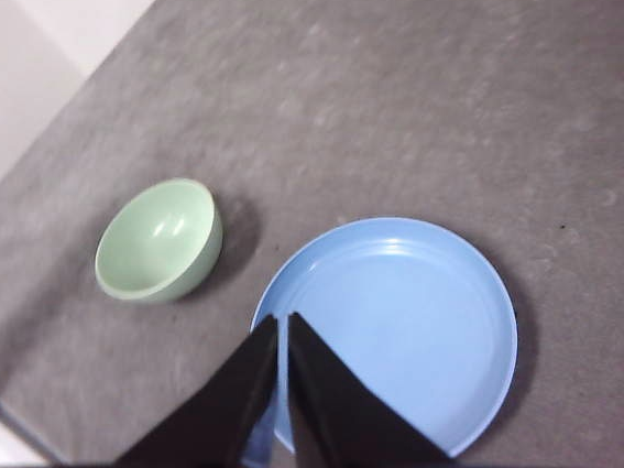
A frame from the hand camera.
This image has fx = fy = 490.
How much further along its pointing direction must the tool tip go to reach the level of the green bowl at (x=160, y=245)?
1: 849 mm
2: 395 mm
2: 395 mm
How far away along the pointing direction is the plate at (x=400, y=295) from the gripper fingertips?
1: 239 mm
2: 888 mm
3: 124 mm
4: 461 mm
1: 239 mm
Would lining up on the green bowl at (x=160, y=245) mean heading right?
1: Yes
2: No
2: No
Check: the plate at (x=400, y=295) lies to the left of the end effector?
1: Yes
2: No
2: No
